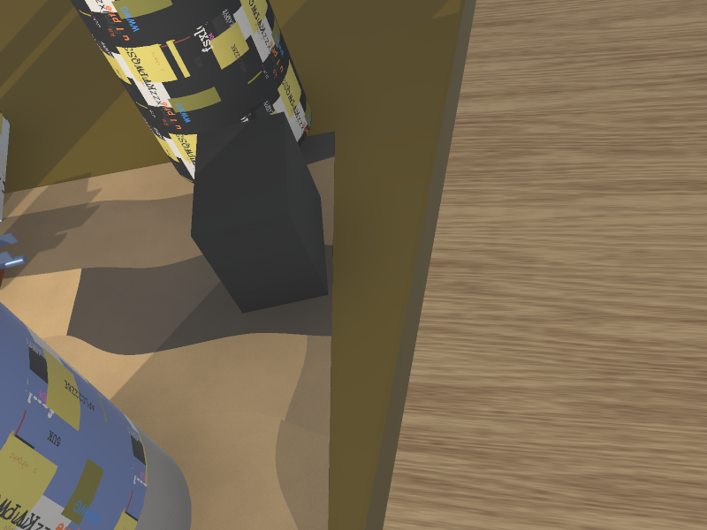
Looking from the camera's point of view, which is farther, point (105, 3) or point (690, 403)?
point (690, 403)

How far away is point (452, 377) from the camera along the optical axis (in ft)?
3.704

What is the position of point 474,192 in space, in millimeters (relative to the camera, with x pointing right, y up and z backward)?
(209, 126, -1327)

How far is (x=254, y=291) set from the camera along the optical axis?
0.355 meters

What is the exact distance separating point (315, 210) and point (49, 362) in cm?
16.5

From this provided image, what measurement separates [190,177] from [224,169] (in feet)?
0.275

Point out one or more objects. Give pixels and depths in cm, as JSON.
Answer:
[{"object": "block", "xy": [259, 214], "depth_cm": 31.9}]

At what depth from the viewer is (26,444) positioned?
0.220 metres

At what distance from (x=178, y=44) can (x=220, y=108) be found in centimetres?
4.0

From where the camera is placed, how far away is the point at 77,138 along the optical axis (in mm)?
485

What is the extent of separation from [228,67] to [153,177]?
11.0 centimetres

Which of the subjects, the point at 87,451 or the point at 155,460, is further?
the point at 155,460

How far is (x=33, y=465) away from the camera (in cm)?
22.3

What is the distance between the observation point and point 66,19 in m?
0.575

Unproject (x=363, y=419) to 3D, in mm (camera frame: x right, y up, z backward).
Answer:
(4, -64, -320)

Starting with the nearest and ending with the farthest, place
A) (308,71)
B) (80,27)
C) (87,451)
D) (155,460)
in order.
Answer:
(87,451) → (155,460) → (308,71) → (80,27)

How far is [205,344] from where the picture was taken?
14.28 inches

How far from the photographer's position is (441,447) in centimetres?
107.0
